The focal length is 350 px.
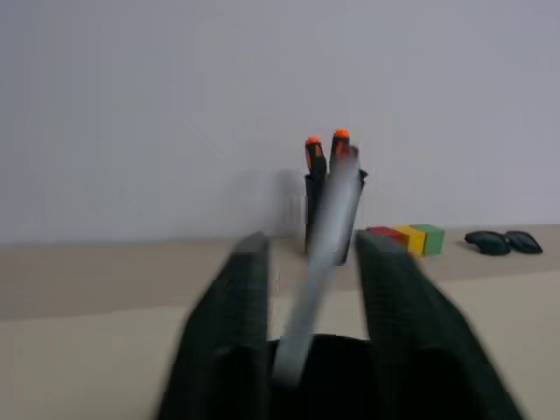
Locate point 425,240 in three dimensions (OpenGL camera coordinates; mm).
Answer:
(231, -44, -549)

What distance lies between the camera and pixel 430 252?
0.56 m

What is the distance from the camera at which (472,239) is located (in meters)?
0.60

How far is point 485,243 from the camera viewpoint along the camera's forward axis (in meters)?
0.58

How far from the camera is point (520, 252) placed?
1.922 feet

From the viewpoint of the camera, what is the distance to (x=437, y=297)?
0.223 feet

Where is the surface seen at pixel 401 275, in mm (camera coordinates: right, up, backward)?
(25, -13, -72)

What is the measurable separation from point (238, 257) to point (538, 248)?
67.9 centimetres

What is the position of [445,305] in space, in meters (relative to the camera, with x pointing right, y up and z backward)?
(0.032, -0.018, -0.067)

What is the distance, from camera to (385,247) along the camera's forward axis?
3.29 inches

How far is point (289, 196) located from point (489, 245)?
1.137ft

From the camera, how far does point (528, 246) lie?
22.99 inches

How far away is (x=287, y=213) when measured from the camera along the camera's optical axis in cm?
60.1

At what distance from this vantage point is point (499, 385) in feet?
0.19
